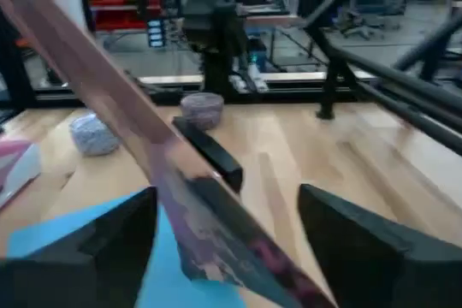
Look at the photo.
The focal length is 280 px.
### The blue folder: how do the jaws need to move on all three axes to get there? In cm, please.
left: 3.6, down: 10.3 and forward: 5.2

